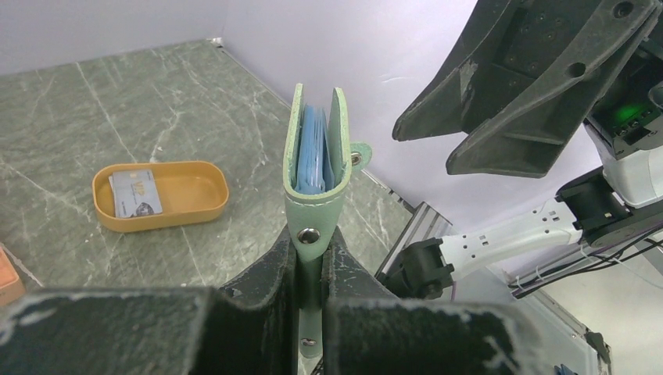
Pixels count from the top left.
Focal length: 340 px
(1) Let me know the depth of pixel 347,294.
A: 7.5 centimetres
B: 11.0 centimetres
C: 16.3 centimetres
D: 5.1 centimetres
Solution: A: 7.5 centimetres
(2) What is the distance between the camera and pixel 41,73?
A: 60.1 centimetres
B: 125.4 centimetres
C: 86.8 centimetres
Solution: A: 60.1 centimetres
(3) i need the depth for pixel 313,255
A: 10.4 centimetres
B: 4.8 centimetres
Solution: A: 10.4 centimetres
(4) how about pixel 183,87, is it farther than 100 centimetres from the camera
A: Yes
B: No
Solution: B: No
